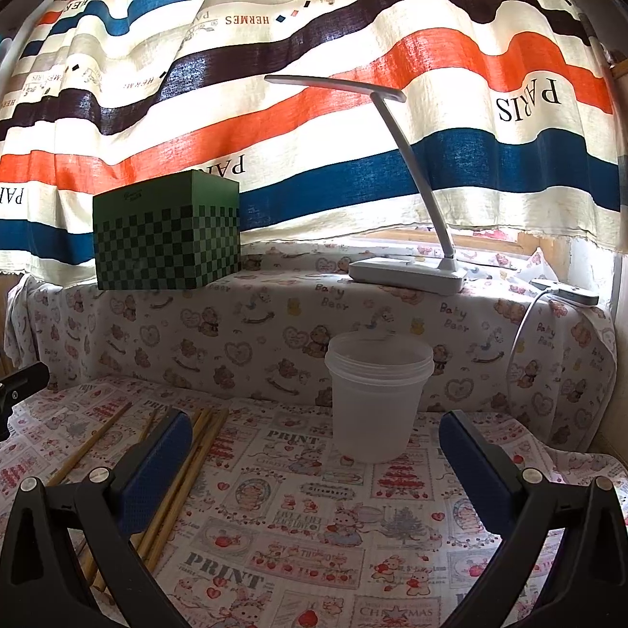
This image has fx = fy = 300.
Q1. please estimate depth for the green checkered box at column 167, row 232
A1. approximately 288 mm

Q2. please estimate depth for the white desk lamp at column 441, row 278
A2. approximately 280 mm

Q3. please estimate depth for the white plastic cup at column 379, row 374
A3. approximately 221 mm

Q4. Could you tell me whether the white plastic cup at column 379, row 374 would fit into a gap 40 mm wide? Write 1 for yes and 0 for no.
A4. 0

